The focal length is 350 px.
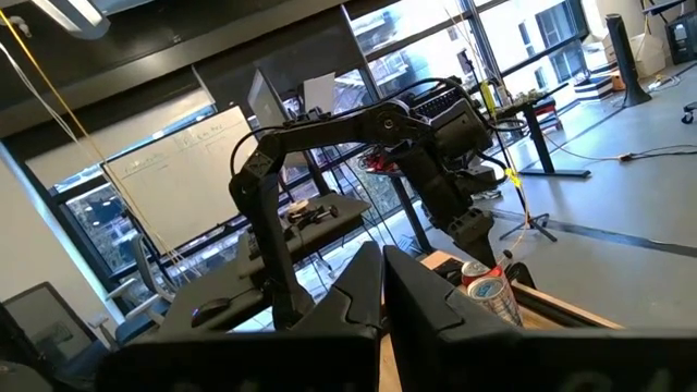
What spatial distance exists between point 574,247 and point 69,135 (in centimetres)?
395.9

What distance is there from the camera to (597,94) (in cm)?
445.1

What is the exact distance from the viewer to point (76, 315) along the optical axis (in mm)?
2687

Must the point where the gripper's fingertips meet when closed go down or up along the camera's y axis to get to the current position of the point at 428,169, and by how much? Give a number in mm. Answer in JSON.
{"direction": "up", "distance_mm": 57}

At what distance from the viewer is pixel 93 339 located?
263.4 centimetres

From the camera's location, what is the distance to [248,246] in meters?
1.293

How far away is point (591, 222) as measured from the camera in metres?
2.360

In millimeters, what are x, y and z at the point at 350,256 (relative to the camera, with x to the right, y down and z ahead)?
(-52, 584, 3439)

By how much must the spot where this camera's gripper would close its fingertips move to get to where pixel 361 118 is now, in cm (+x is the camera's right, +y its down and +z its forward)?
(-0.3, -12.9, 38.8)

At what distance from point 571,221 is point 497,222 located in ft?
1.904

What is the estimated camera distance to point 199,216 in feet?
10.360

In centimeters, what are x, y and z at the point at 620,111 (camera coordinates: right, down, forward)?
(307.4, -98.5, 405.9)

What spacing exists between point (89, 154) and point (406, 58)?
317.4cm

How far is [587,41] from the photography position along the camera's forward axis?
4.438 m

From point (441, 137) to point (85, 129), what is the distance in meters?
3.516

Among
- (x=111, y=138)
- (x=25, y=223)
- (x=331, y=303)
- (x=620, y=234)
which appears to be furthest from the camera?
(x=111, y=138)

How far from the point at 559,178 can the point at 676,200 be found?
1076 millimetres

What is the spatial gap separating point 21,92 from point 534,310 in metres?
3.797

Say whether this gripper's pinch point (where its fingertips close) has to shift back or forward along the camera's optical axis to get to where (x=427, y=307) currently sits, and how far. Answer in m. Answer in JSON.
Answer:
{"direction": "back", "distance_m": 0.043}

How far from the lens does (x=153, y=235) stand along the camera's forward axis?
119.15 inches

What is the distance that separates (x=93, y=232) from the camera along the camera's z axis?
311.2 cm

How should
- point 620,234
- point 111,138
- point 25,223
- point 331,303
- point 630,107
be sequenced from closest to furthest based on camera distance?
point 331,303 → point 620,234 → point 25,223 → point 111,138 → point 630,107

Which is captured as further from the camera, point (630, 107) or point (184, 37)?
point (630, 107)

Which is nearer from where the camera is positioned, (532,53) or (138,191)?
(138,191)

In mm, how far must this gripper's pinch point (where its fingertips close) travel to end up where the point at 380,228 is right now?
3542

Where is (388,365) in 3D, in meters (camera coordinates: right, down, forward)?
(0.058, 0.301, 0.625)
